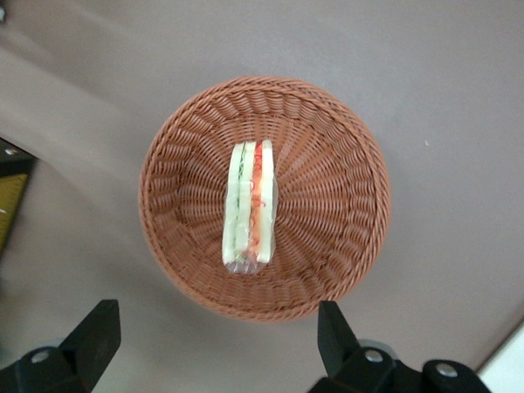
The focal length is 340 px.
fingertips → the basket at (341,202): 29.6 cm
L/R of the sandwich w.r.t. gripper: right
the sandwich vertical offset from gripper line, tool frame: up 1.1 cm
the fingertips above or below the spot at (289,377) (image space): above
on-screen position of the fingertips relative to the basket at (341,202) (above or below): below
